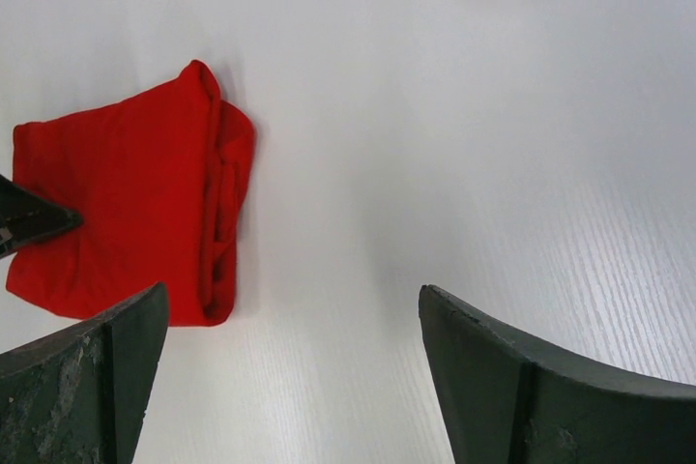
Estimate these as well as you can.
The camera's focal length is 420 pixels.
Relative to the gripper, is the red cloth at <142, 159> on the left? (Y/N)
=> Y
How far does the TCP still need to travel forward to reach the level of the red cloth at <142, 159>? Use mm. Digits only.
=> 206
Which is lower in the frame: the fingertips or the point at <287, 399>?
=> the point at <287, 399>
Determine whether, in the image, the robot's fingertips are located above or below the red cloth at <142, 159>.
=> below
